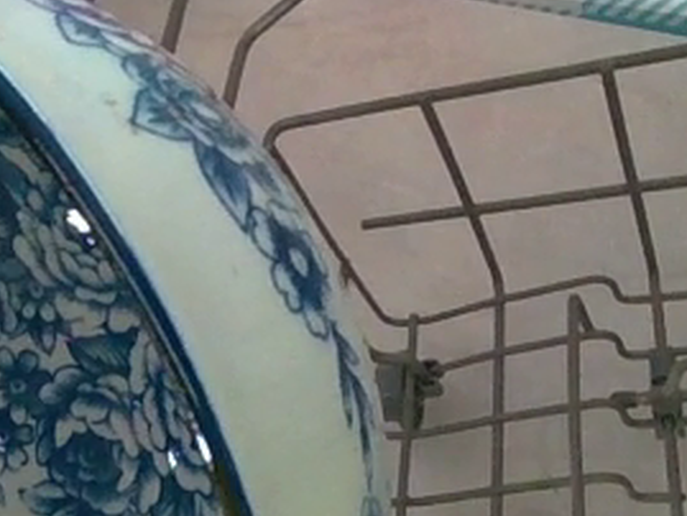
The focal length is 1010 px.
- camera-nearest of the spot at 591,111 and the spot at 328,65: the spot at 591,111
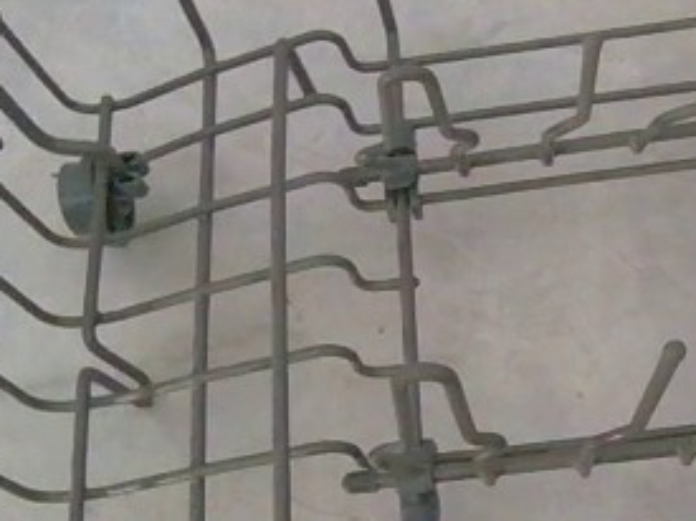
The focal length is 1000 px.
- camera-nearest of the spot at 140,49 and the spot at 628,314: the spot at 628,314
